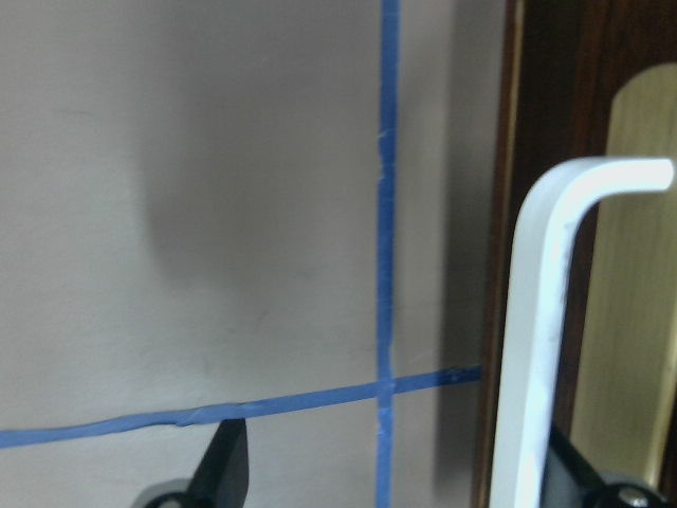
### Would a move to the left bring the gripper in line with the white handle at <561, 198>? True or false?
false

